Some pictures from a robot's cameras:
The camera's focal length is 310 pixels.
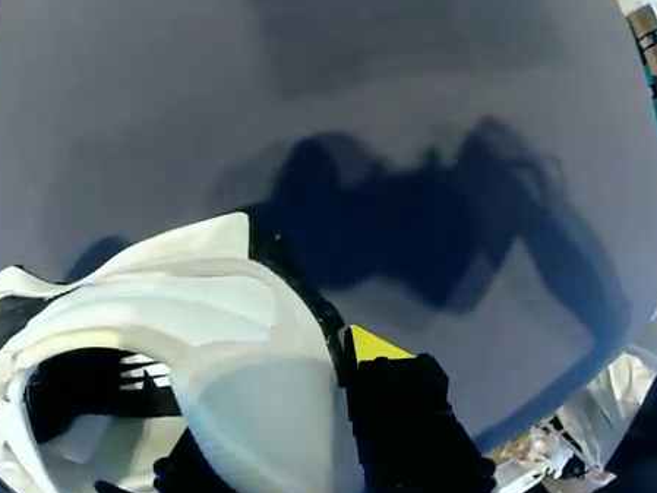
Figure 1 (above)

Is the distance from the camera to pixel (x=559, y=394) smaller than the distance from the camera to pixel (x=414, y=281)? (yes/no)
No.
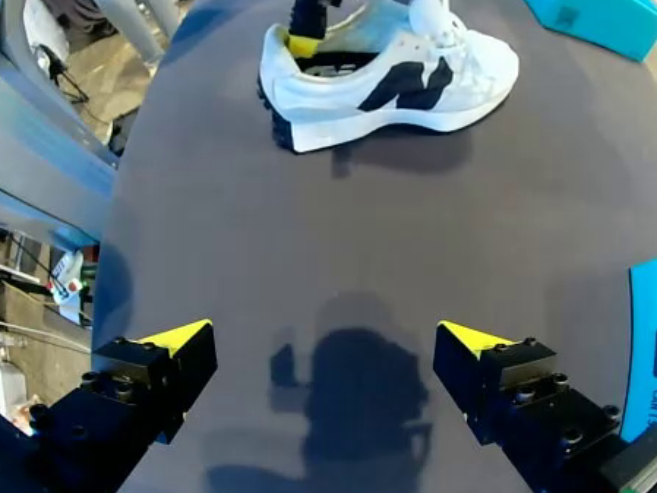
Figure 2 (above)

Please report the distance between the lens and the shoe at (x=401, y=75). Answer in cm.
22.7 cm.
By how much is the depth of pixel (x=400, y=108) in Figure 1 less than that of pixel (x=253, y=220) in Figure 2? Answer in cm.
6.2 cm.
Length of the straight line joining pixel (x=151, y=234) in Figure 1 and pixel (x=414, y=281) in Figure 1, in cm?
23.0 cm.
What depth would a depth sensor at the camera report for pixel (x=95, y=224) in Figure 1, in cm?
21.9 cm.
